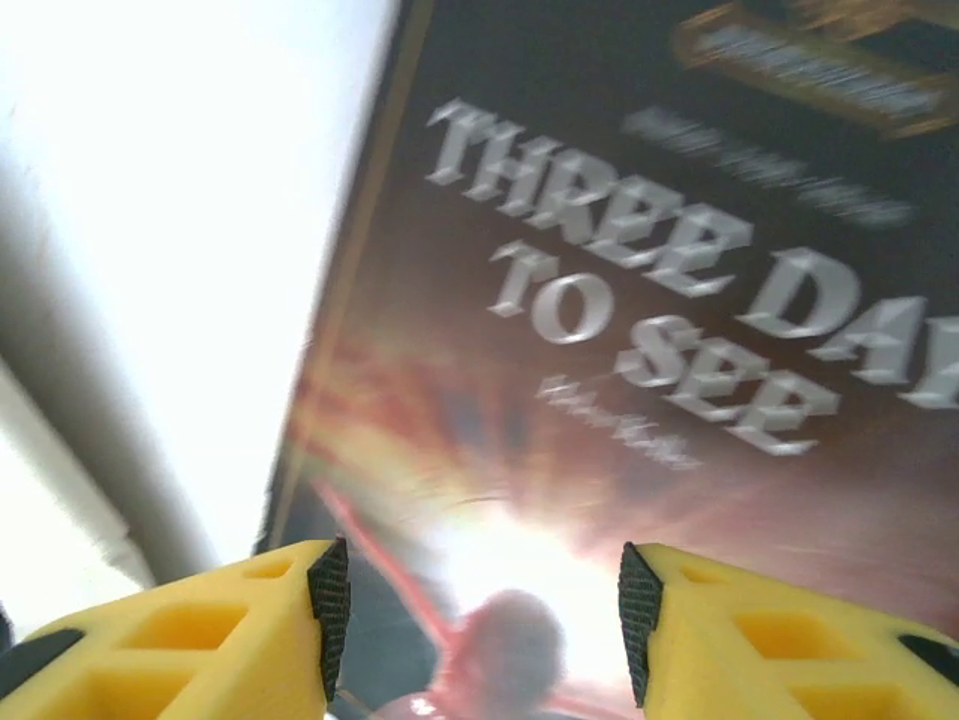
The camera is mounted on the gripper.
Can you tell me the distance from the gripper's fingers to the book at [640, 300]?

Close to 5.6 centimetres.

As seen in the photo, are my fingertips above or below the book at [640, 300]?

In the photo, the fingertips are below the book at [640, 300].

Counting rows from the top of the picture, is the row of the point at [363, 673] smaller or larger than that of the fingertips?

The row number is larger for the point at [363, 673].

